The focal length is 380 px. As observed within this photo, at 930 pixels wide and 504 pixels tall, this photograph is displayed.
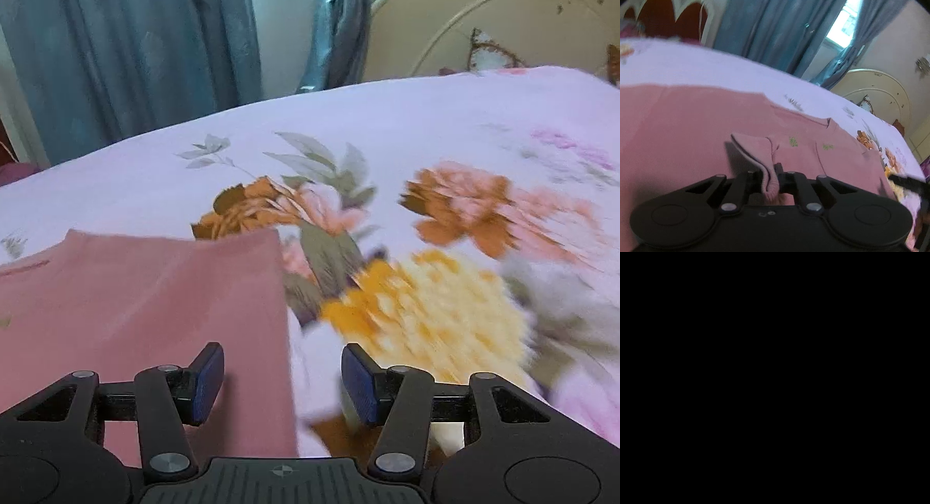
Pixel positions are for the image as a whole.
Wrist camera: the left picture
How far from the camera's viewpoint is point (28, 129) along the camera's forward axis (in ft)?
3.75

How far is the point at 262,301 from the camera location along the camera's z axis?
22.2cm

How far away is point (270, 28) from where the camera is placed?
3.755 feet

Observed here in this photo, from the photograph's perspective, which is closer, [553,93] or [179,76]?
[553,93]

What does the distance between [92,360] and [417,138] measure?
341 millimetres

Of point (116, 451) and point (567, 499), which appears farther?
point (116, 451)

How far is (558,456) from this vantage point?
0.170ft

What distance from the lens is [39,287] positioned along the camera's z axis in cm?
24.7

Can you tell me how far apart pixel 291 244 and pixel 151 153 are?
23.7 cm

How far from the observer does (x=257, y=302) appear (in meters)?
0.22

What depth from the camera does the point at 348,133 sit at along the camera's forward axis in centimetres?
38.1

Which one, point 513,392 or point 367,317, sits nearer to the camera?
point 513,392

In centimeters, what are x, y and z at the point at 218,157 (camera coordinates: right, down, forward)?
(-9.0, -9.3, 36.3)

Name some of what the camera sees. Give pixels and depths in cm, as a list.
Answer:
- floral sheet [437, 211]: 27.6 cm
- cream headboard [514, 7]: 108.9 cm

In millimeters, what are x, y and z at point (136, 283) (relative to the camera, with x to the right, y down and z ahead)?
(-118, 22, 243)

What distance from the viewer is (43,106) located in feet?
3.45

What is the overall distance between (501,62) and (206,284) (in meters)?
1.35

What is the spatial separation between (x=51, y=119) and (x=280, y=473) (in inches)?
58.17
